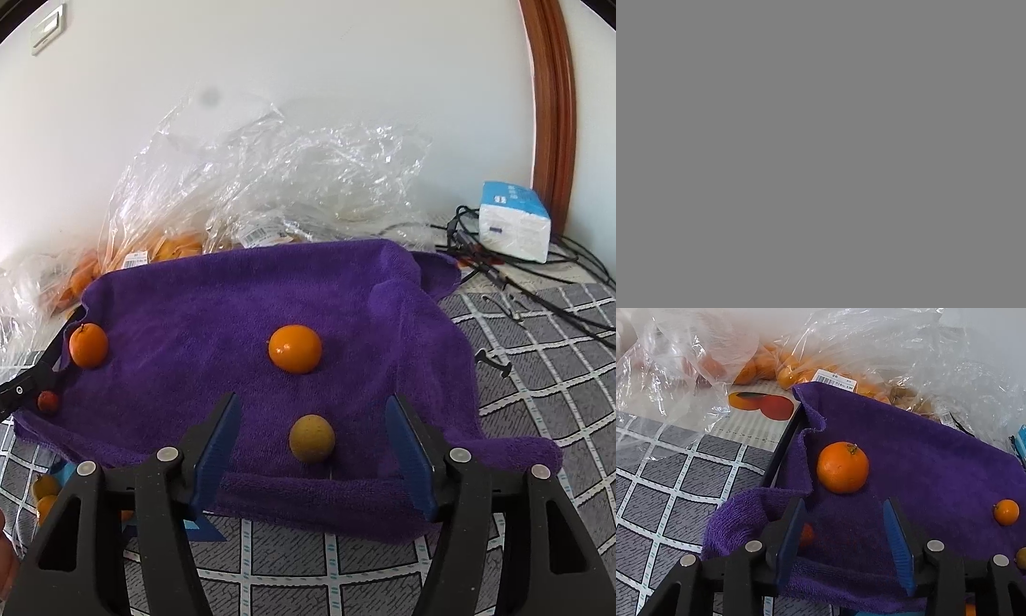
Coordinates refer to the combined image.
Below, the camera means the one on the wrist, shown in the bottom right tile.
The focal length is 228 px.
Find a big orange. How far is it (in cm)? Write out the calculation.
Pixel: (843, 467)
Endpoints: (816, 467), (869, 467)
Size in pixels = 869 − 816 = 53 px
True size ≈ 4.1 cm
Depth = focal length × true size / size in pixels = 228 × 4.1 / 53 = 17.6 cm
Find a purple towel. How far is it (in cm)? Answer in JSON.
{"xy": [940, 454], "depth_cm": 27.8}
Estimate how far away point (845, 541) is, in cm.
15.2
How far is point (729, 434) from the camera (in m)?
0.20
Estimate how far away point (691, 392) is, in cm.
18.3
